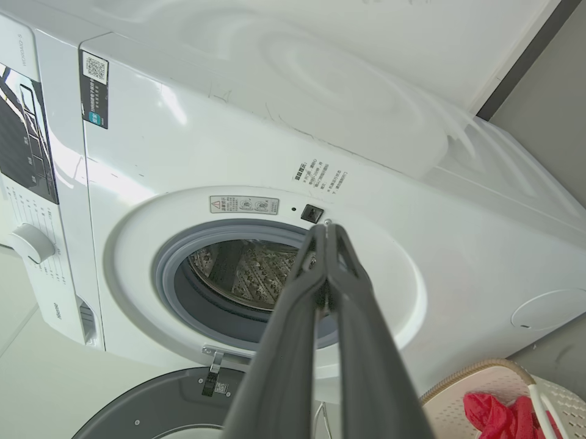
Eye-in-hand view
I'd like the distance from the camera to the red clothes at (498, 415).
Maybe 43.9 cm.
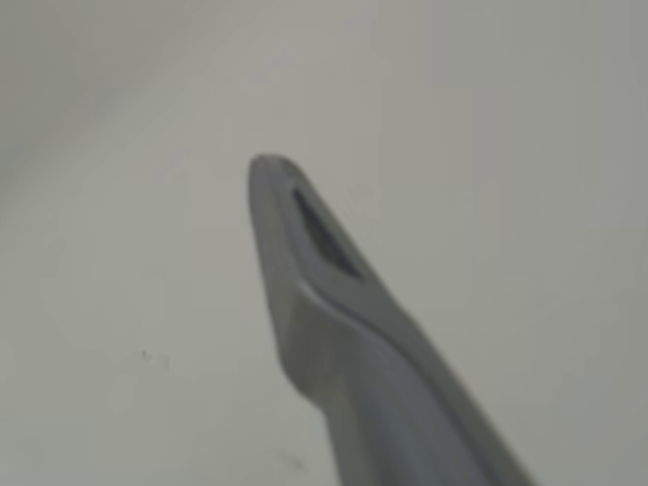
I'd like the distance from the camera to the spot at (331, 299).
Maybe 9.1 cm.
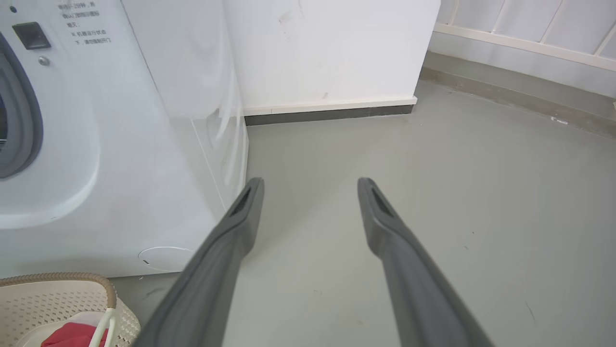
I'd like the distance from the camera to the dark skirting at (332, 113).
Maybe 94.2 cm.
